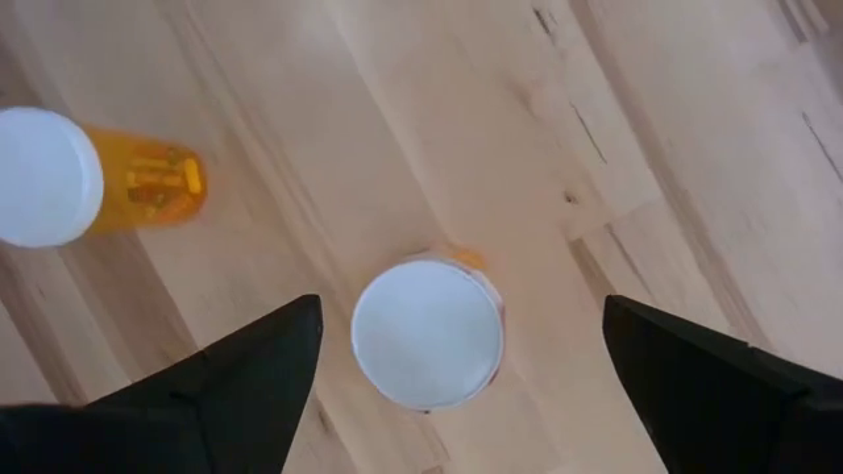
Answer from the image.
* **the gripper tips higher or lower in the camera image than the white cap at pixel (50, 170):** Lower.
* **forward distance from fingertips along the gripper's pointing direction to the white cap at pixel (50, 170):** 39 mm.
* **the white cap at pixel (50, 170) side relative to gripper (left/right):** Left.
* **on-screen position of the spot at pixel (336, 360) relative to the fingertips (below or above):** Below.
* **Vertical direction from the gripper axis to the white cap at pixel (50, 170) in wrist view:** Up.
